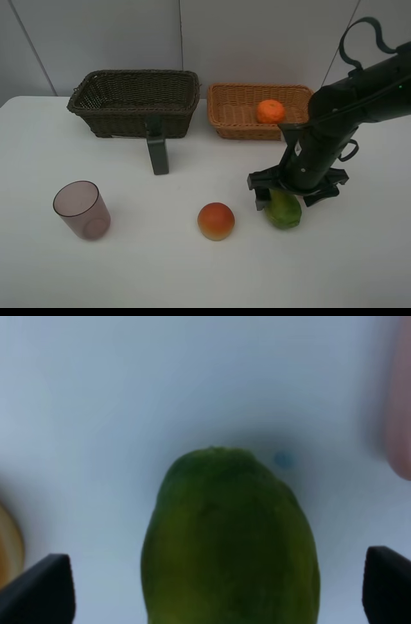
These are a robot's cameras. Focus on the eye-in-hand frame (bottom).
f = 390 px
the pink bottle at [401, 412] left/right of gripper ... right
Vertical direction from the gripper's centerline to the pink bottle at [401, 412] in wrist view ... up
